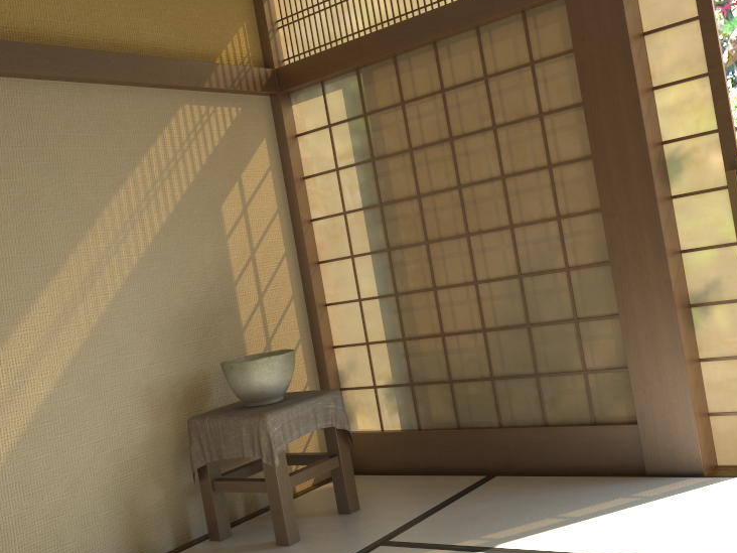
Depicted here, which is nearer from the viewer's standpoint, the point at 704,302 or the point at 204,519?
the point at 704,302

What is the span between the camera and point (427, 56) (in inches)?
182

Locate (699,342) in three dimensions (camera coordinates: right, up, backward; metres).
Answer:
(1.50, -0.30, -4.06)

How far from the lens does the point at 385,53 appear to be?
467cm

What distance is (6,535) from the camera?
11.7 feet

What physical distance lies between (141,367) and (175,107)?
1.36m

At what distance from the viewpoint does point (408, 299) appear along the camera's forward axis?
4857 millimetres

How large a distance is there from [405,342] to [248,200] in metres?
1.17

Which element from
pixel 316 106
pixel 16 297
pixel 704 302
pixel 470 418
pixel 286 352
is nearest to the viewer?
pixel 16 297

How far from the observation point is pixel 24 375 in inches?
147

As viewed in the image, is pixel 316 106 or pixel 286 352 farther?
pixel 316 106

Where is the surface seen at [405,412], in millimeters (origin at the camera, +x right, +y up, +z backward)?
(204, -754, -4955)

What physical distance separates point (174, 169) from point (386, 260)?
123cm

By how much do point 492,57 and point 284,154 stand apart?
138 cm

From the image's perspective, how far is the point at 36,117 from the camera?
3939 millimetres

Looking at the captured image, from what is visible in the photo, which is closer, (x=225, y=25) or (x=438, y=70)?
(x=438, y=70)

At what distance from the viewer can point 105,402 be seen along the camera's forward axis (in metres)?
4.02

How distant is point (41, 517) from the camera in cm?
371

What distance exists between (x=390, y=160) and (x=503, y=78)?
0.79 meters

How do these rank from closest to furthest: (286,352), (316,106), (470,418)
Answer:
1. (286,352)
2. (470,418)
3. (316,106)

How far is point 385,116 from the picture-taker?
15.8 feet

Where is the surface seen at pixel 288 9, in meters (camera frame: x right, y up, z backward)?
(-0.46, 1.54, -5.13)

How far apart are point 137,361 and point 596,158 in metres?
2.32
